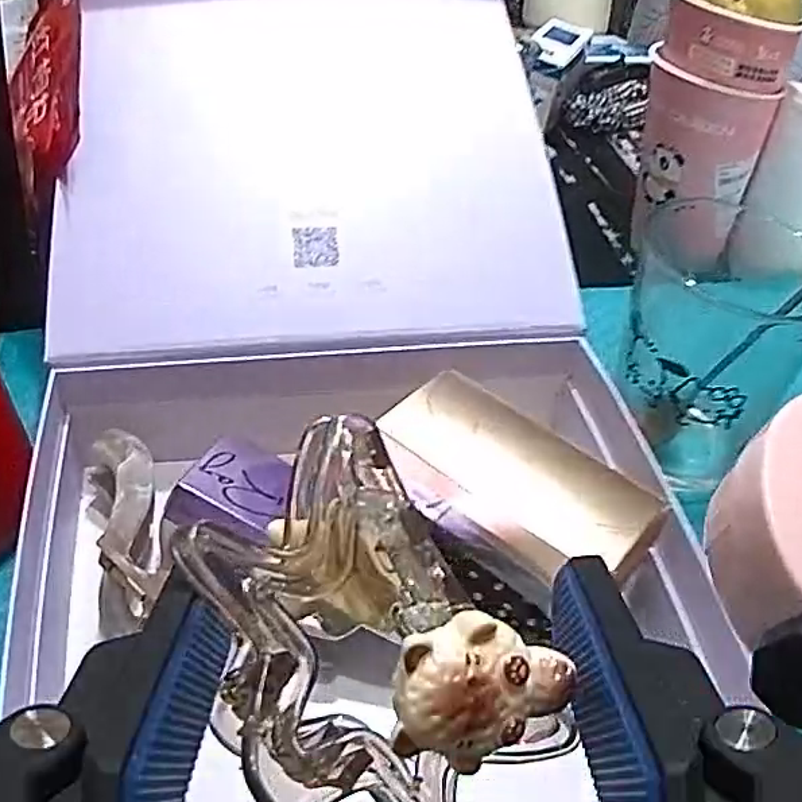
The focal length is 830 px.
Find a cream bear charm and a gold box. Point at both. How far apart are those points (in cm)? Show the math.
Cream bear charm: pixel (480, 692), depth ≈ 8.8 cm
Gold box: pixel (522, 473), depth ≈ 27.7 cm
Difference in the image plane ≈ 3.7 cm
Depth difference = 27.7 - 8.8 = 18.9 cm
Distance = √(difference in the image plane² + depth difference²) = √(3.7² + 18.9²) = 19.3 cm
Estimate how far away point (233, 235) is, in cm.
33.7
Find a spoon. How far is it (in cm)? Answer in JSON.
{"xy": [732, 348], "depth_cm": 29.3}
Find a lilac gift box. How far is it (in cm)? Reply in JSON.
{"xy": [320, 140], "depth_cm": 36.0}
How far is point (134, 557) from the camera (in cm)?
26.7
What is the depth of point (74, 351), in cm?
31.0
